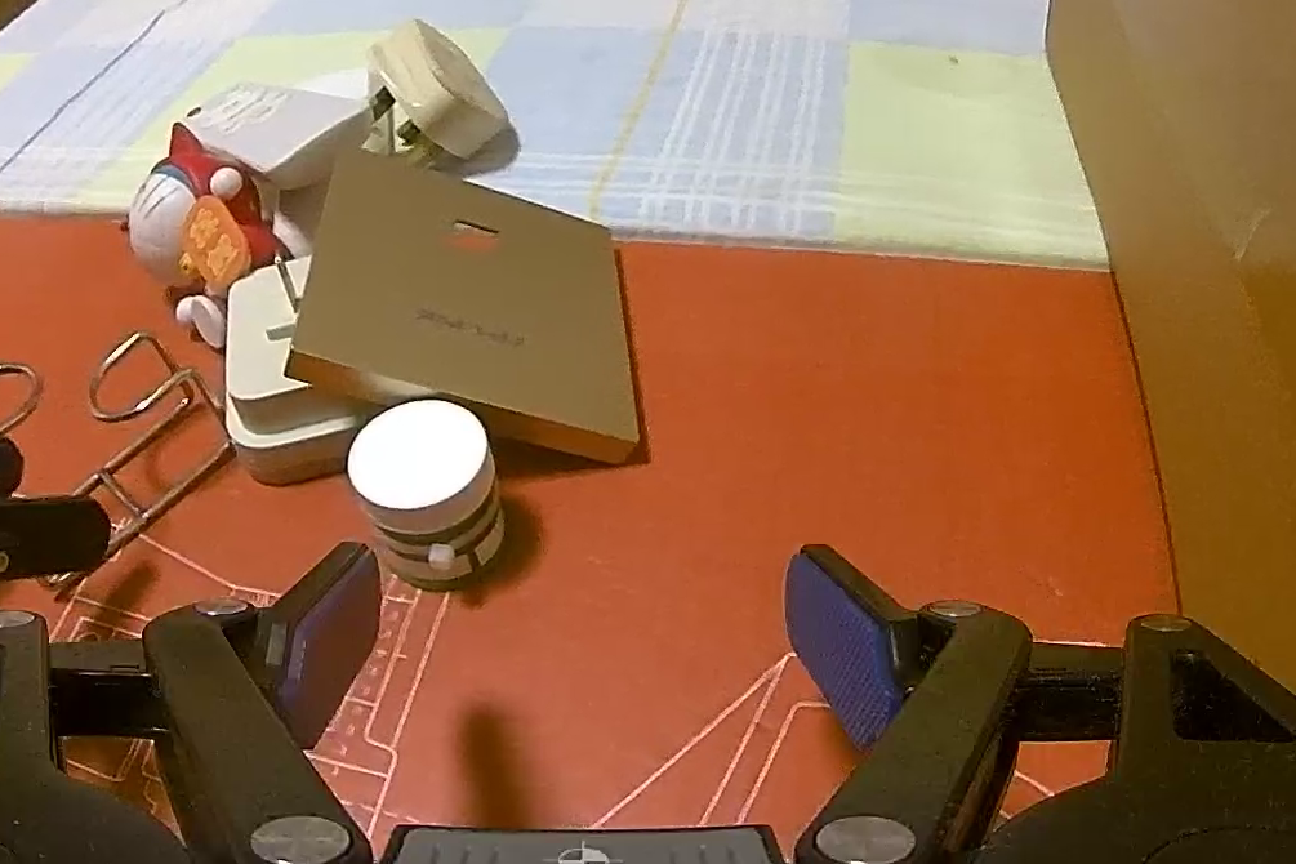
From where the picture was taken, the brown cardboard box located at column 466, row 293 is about 24.9 cm away.
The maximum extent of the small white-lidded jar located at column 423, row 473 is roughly 4.1 cm.
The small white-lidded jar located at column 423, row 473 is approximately 2.9 cm in width.
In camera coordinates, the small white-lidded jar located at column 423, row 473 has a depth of 20.1 cm.
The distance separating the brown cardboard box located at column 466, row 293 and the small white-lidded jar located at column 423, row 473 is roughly 6.3 cm.
